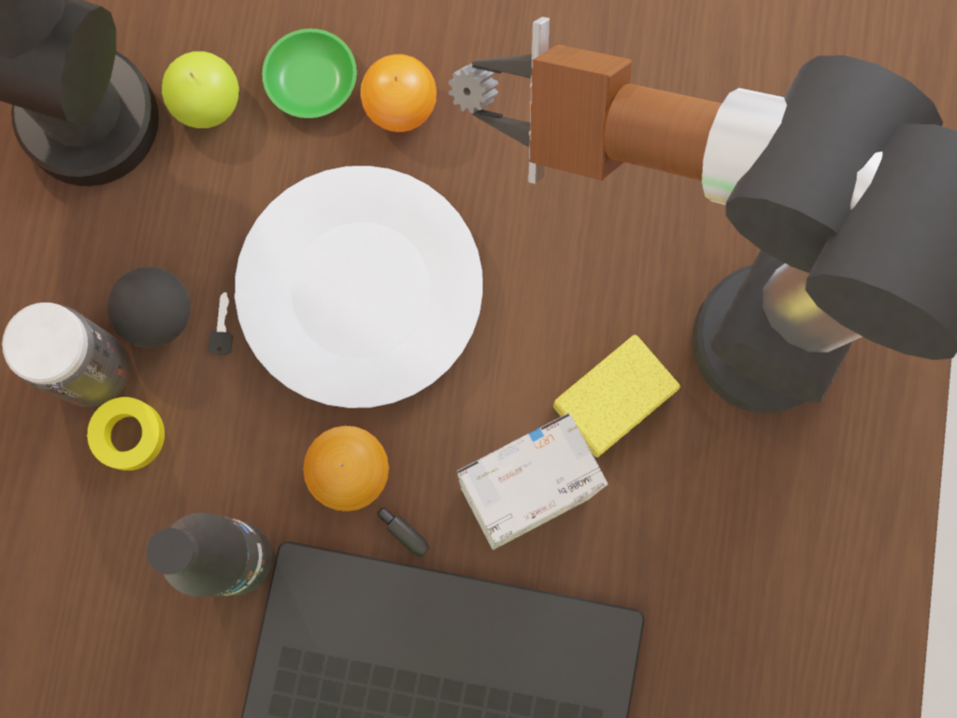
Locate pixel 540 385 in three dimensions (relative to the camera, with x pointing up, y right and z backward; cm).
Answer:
(-2.3, 5.3, -108.3)

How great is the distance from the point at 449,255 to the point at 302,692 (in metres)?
0.379

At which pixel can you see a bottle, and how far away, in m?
[211, 555], 0.885 m

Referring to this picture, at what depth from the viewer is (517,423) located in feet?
3.536

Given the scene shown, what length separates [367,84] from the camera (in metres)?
1.077

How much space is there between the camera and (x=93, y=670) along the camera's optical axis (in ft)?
3.424

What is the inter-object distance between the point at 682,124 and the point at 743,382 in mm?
310

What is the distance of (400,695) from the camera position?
1027mm

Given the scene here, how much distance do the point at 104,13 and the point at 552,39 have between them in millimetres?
390

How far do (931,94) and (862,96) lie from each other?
430 mm

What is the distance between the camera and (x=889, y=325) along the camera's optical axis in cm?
73.8

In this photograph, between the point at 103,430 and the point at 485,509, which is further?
the point at 103,430

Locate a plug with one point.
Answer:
(404, 533)

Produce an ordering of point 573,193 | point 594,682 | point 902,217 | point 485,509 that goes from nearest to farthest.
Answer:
point 902,217
point 485,509
point 594,682
point 573,193

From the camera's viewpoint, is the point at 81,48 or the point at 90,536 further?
the point at 90,536

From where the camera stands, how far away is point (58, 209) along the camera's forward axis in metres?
1.111

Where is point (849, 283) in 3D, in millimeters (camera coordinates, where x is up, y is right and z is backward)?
(42, 206, -711)

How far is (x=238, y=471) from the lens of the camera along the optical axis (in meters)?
1.071

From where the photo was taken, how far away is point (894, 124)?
743 millimetres
